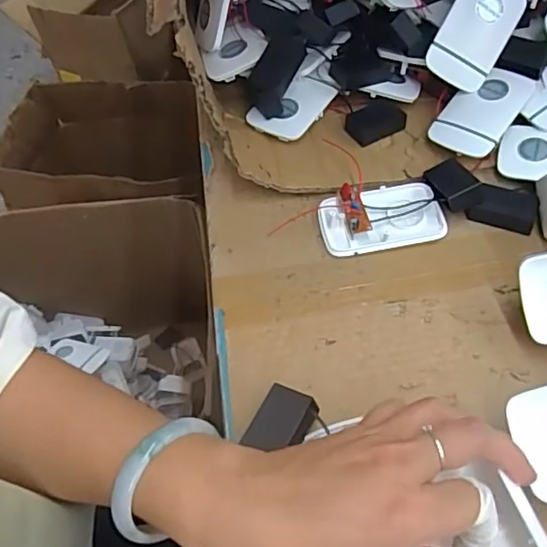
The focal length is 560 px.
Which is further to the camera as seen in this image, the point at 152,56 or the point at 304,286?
the point at 152,56

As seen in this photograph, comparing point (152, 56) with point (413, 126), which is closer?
point (413, 126)

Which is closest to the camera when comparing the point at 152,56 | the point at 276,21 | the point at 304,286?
the point at 304,286

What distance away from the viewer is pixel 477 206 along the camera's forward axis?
0.425 m

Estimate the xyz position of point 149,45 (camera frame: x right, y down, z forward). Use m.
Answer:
(-0.313, -0.600, 1.415)

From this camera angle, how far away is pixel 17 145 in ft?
3.958

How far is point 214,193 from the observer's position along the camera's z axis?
1.562 ft

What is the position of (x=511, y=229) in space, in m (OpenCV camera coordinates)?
(0.190, -0.038, 0.427)

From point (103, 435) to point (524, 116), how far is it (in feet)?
1.322

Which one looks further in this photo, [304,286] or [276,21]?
[276,21]

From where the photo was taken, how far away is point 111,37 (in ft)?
4.524

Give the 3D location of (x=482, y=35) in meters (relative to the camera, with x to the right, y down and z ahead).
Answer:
(0.182, -0.208, 0.448)

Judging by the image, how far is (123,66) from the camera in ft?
4.783

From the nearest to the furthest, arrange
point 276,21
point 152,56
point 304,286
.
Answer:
point 304,286 → point 276,21 → point 152,56

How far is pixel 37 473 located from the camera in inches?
12.71

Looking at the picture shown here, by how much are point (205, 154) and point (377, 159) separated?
15.5 cm

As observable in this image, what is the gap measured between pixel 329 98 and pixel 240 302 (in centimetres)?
21.1

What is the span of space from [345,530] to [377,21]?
16.59 inches

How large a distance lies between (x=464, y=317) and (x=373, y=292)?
0.067 meters

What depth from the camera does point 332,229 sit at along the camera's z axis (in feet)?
1.425

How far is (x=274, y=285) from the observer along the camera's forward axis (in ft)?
1.381

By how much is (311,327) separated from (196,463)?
0.456ft

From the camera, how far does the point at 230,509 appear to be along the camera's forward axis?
10.57 inches
